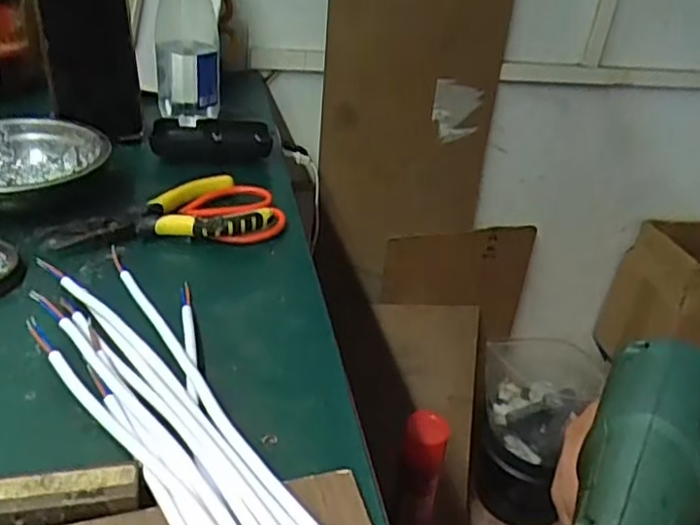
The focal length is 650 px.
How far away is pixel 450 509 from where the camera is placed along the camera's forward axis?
1.076m

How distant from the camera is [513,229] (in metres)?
0.943

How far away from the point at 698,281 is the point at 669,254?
0.089 metres

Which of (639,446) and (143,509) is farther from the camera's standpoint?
(143,509)

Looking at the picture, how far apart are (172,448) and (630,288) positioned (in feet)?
2.938

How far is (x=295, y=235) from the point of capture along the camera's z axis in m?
0.502

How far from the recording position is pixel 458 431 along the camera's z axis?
1045 millimetres

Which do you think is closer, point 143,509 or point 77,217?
point 143,509

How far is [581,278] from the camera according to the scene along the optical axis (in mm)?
1012

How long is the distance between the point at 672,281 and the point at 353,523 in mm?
867

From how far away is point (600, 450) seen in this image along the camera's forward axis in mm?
216

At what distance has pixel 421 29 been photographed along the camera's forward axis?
61.6cm

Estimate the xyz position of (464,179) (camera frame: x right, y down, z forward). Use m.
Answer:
(0.190, -0.138, 1.064)

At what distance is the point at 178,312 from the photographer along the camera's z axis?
1.300ft

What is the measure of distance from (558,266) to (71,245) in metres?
0.756

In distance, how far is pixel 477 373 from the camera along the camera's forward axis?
1038 mm

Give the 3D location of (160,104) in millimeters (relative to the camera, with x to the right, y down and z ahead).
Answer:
(-185, -155, 635)

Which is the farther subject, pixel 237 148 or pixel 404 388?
pixel 404 388

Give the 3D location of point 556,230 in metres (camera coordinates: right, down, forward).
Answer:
(0.310, -0.048, 0.960)

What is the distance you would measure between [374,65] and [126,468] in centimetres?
53.5

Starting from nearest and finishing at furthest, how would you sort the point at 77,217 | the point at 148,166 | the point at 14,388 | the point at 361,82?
the point at 14,388 < the point at 77,217 < the point at 148,166 < the point at 361,82

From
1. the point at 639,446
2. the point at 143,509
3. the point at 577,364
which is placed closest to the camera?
the point at 639,446

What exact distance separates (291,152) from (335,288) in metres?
0.271
